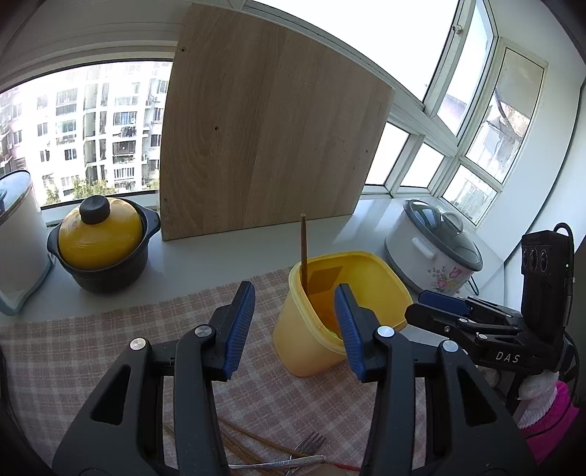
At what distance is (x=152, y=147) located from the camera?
0.372m

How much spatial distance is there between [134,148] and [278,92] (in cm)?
30.2

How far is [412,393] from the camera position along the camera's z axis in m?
0.048

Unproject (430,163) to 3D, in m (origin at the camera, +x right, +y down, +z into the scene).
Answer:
(0.900, -0.448, 1.240)

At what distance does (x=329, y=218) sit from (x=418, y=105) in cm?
65.0

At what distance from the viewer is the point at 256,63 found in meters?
0.286

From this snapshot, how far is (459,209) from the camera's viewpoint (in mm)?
1361

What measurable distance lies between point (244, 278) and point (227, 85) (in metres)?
0.317

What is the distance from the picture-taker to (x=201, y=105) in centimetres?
28.2

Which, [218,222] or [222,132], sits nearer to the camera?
[222,132]

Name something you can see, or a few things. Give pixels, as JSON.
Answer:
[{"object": "metal fork", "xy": [310, 443]}]

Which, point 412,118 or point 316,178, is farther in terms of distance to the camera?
point 412,118

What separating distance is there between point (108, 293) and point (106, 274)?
69mm

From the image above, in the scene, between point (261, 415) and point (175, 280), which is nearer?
point (261, 415)

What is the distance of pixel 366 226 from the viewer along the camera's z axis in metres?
0.672

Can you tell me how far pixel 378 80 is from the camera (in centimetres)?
44.5

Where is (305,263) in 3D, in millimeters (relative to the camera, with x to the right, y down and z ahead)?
(12, 33, 233)

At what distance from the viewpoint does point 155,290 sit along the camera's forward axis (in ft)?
0.952
